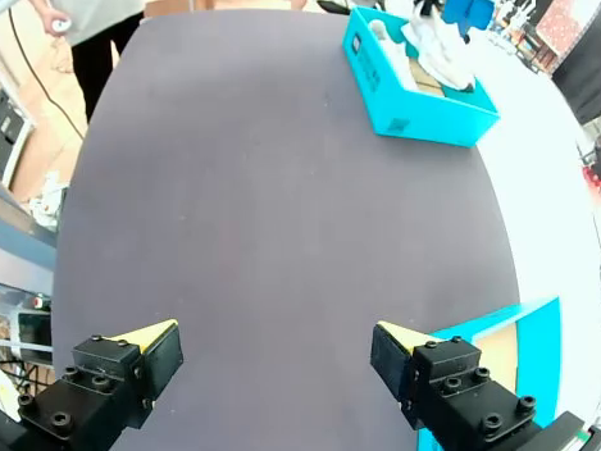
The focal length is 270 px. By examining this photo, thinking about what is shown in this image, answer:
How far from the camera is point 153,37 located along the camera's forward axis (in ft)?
1.91

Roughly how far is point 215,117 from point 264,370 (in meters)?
0.47

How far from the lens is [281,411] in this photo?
13.25 inches

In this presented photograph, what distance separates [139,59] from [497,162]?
1.04m

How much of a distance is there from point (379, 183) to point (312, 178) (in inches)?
5.26

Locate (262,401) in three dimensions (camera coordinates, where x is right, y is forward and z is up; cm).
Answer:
(-5.2, 33.8, -26.3)

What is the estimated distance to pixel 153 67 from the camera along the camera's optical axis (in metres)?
0.53

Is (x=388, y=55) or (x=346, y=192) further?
(x=388, y=55)

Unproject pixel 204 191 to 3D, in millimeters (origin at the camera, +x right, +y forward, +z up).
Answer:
(-163, 437, 58)

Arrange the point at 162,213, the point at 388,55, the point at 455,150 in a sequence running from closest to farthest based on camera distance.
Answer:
1. the point at 162,213
2. the point at 388,55
3. the point at 455,150

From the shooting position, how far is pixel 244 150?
47.7 centimetres

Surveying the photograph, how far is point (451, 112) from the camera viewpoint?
46.4 cm

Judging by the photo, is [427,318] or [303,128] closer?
[427,318]

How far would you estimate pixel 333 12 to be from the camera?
148.7 centimetres

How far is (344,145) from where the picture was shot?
1.695ft

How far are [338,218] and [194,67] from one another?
504 millimetres

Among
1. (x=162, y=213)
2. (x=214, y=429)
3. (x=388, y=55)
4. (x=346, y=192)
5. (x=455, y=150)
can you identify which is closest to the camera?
(x=214, y=429)

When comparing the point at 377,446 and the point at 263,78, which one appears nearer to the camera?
the point at 377,446

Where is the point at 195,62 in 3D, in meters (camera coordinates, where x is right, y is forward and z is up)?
(-0.255, 0.552, 0.415)

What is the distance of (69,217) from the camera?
0.38m

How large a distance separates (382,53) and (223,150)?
0.38 meters

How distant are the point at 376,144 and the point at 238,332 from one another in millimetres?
443

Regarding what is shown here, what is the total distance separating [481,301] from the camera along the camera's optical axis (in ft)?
1.48
